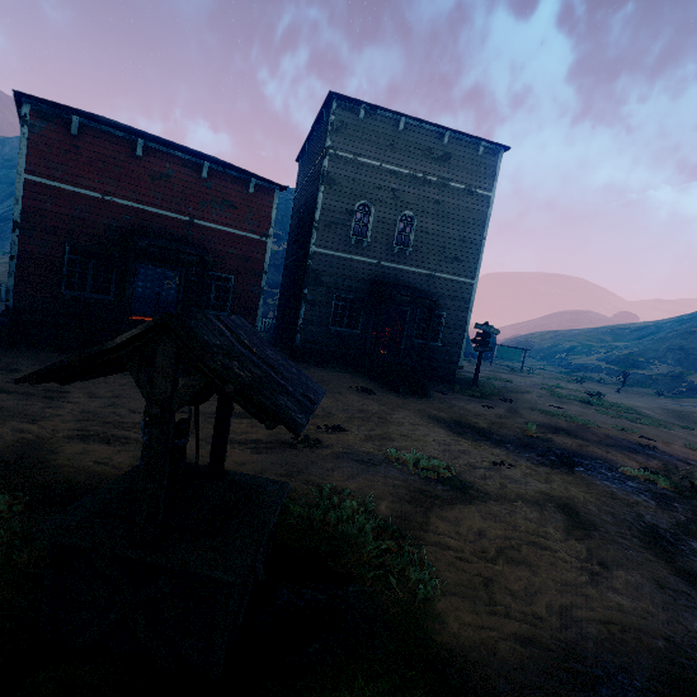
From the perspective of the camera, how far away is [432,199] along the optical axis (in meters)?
18.3

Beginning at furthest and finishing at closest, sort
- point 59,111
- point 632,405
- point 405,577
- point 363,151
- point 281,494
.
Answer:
1. point 632,405
2. point 363,151
3. point 59,111
4. point 405,577
5. point 281,494

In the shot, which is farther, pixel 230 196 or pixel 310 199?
pixel 310 199

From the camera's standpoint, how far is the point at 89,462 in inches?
205

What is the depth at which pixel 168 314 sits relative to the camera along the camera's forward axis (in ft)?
7.96

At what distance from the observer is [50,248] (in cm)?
1191

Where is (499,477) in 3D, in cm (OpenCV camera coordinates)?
(273, 235, 750)

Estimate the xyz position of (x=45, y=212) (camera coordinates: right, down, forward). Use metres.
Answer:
(-9.04, -4.05, 11.71)

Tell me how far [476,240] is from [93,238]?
15539 mm

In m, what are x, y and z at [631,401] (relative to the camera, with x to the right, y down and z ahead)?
(18.37, 3.48, 27.35)

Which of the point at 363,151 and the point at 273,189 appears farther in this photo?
the point at 363,151

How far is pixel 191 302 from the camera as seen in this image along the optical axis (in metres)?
14.6

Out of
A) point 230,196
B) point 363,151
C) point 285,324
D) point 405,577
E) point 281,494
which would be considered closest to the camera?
point 281,494

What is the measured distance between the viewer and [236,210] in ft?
49.5

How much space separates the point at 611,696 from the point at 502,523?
2574 mm

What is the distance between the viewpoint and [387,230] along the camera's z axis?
1784 cm

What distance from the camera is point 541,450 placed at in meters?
10.4

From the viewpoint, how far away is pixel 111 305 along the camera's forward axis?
13095mm

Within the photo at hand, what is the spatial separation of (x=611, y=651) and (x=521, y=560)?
4.30 feet

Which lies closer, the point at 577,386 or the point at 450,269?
the point at 450,269

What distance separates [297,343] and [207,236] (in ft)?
18.1

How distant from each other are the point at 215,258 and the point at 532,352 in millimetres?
61363

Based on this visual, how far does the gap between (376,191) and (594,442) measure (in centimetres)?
1239
